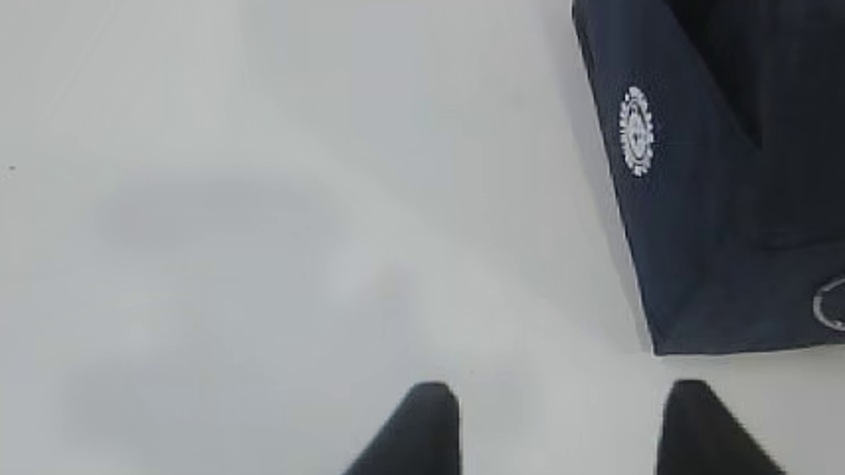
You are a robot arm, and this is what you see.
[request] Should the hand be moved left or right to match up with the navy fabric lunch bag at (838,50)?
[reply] right
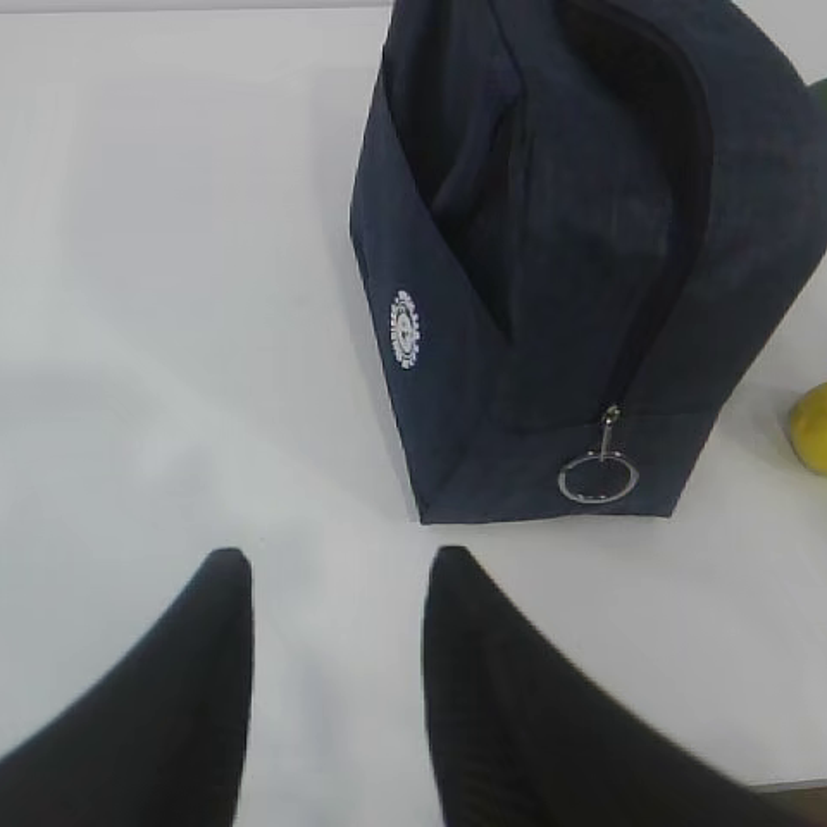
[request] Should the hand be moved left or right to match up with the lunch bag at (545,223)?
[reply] right
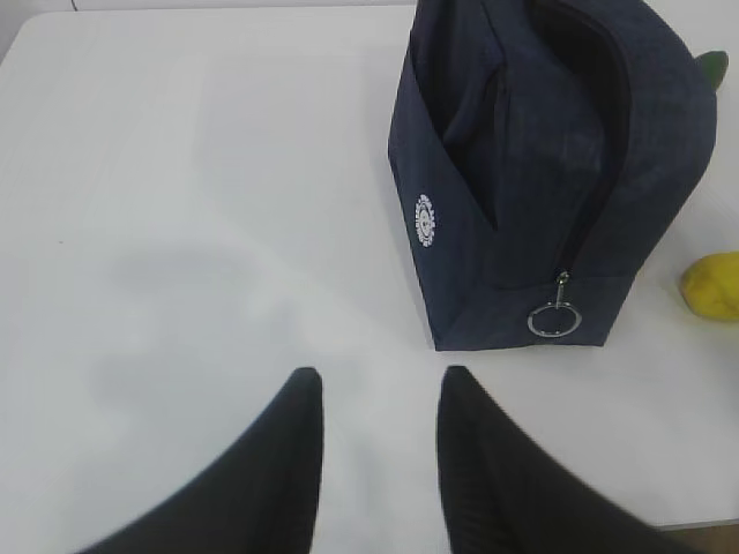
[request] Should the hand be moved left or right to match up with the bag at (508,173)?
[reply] right
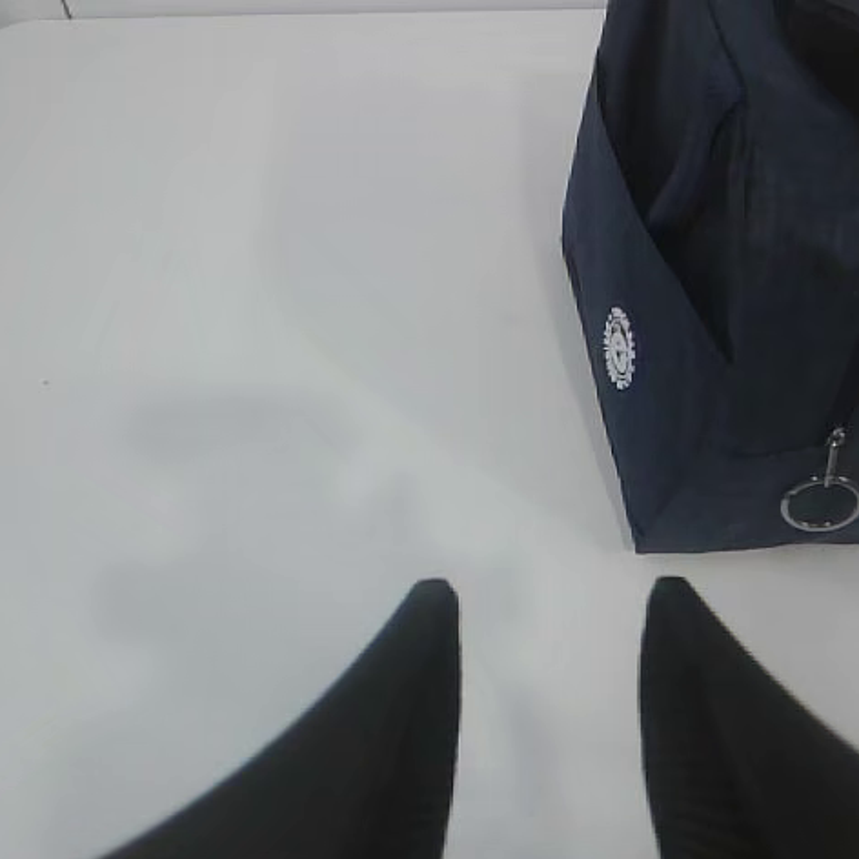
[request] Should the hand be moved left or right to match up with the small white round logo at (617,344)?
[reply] right
